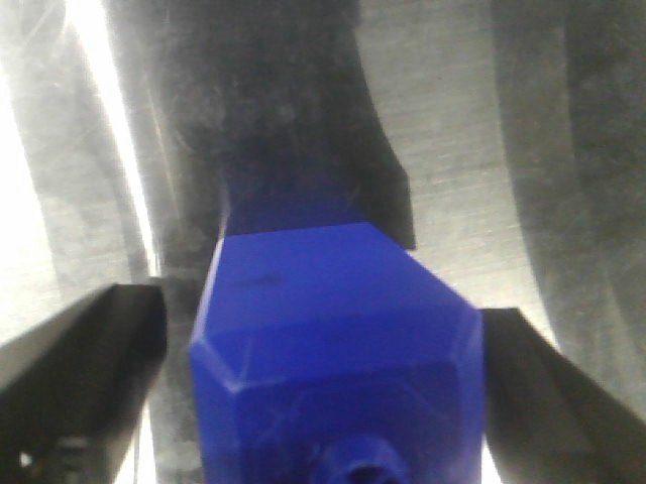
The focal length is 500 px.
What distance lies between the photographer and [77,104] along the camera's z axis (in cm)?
12.3

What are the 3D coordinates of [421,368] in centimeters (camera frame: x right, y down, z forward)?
(1.6, 2.1, 7.1)

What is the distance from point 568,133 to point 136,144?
11.5 centimetres

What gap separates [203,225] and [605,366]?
12.7cm

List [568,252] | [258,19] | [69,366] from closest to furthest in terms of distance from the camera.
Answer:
[69,366]
[258,19]
[568,252]

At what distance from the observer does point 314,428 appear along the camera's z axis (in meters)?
0.069

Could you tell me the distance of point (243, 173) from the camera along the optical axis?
129 mm

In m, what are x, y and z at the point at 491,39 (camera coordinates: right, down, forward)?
(0.047, -0.047, 0.129)

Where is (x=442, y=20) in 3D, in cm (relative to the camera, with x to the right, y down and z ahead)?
(3.4, -5.1, 12.7)

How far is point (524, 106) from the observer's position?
0.134 metres

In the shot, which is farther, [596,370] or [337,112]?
[596,370]

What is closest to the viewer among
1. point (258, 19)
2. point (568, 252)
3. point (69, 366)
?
point (69, 366)

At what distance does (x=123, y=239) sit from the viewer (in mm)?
130

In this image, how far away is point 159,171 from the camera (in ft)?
0.417

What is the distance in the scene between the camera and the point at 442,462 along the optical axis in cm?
7.5

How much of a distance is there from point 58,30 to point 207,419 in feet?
0.321

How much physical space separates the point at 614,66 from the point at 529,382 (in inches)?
3.82

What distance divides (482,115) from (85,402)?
11.3 cm

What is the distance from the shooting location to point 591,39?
0.434 feet

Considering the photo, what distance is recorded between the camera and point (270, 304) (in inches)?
3.36

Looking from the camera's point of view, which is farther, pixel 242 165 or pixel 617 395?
pixel 617 395

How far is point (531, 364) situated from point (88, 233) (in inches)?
4.18
